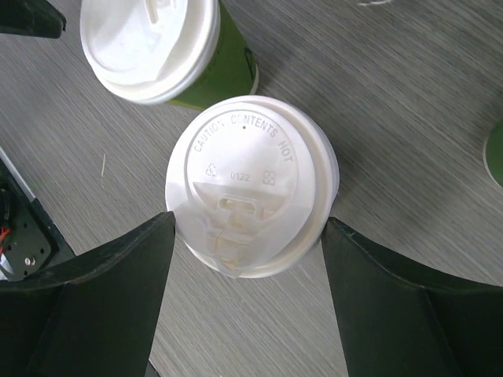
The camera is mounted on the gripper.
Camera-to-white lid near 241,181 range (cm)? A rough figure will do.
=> About 14 centimeters
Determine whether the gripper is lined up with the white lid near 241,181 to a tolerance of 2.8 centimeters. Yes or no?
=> Yes
